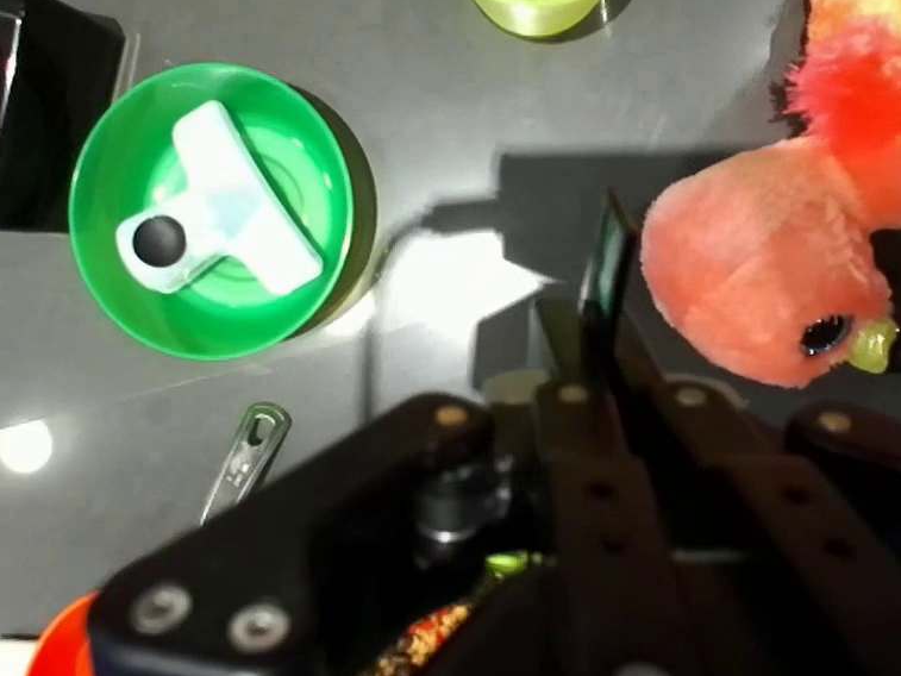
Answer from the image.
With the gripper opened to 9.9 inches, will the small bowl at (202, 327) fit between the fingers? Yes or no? Yes.
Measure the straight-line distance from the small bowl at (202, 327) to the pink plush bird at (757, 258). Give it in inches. 9.1 inches.
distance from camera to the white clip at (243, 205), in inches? 14.7 inches.
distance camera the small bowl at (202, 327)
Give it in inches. 15.2 inches.
